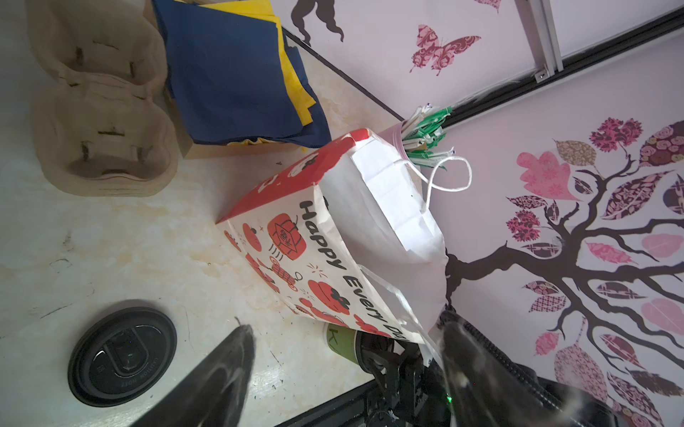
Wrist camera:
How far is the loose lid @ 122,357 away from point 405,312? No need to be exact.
Around 30 cm
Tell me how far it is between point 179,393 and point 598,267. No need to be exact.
Around 84 cm
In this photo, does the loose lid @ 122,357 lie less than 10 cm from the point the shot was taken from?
No
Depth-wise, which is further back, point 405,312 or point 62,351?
Point 62,351
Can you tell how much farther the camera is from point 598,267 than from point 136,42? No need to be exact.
Around 28 cm
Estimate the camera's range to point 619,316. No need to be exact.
Around 54 cm
